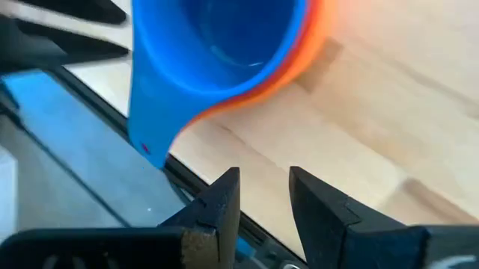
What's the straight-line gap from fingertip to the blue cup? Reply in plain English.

Something like 3 inches.

